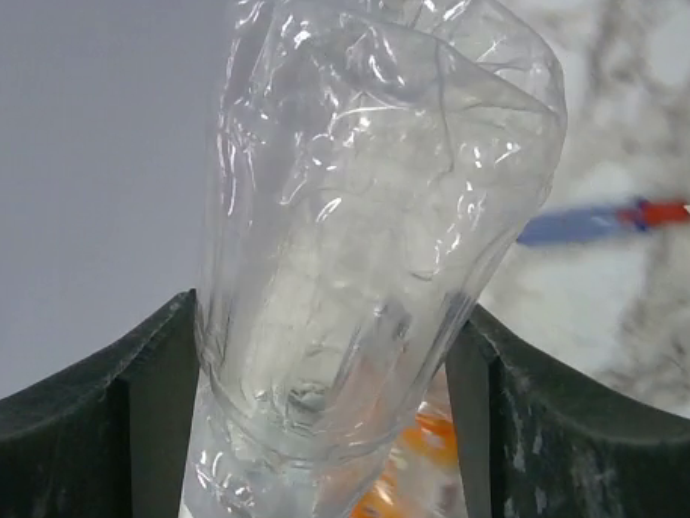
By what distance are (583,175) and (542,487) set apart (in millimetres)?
365

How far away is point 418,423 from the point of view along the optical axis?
42.0 centimetres

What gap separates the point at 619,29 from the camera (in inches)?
15.45

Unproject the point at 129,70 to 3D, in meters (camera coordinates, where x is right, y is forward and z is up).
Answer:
(-0.190, 0.514, 0.166)

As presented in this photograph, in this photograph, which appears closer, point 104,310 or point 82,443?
point 82,443

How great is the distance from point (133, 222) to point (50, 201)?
0.272ft

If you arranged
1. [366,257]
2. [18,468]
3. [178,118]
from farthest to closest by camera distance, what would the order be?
1. [178,118]
2. [366,257]
3. [18,468]

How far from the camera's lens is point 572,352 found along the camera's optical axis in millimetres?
407

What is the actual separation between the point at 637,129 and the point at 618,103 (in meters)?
0.024

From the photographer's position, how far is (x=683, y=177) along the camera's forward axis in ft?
1.173

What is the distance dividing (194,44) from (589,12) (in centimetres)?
33.6

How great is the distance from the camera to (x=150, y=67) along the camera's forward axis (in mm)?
522

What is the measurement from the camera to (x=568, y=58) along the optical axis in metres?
0.421

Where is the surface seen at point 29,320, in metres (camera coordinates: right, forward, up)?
(-0.320, 0.604, -0.063)

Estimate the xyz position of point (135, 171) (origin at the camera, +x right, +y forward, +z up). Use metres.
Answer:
(-0.203, 0.572, 0.085)

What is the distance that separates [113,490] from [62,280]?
564mm

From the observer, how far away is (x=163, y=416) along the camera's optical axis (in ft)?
0.380

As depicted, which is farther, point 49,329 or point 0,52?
point 49,329

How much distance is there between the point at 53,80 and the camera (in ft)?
1.597

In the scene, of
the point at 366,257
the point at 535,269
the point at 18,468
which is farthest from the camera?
the point at 535,269

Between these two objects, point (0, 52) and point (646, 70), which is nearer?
point (646, 70)

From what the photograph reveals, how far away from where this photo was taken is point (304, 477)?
153 millimetres

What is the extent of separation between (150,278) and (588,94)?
477 millimetres
